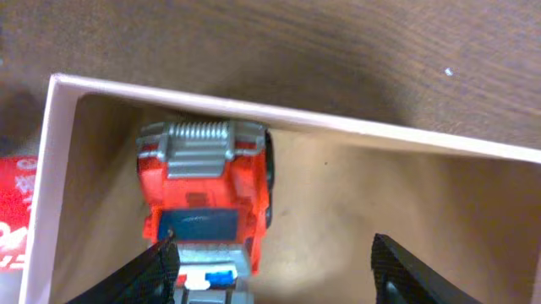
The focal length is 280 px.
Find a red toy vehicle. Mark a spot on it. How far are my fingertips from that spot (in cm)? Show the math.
Where the fingertips would meet: at (267, 251), depth ≈ 9.5 cm
Red toy vehicle: at (205, 164), depth ≈ 11.1 cm
Ahead = object depth - fingertip depth = 11.1 - 9.5 = 1.6 cm
Right of the fingertips ≈ -2.5 cm
Down from the fingertips ≈ -2.9 cm
Straight-line distance = √(ahead² + right² + down²) = √(1.6² + (-2.5)² + (-2.9)²) = 4.1 cm
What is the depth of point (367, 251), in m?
0.195
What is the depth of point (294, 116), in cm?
9.5
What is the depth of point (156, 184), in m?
0.113
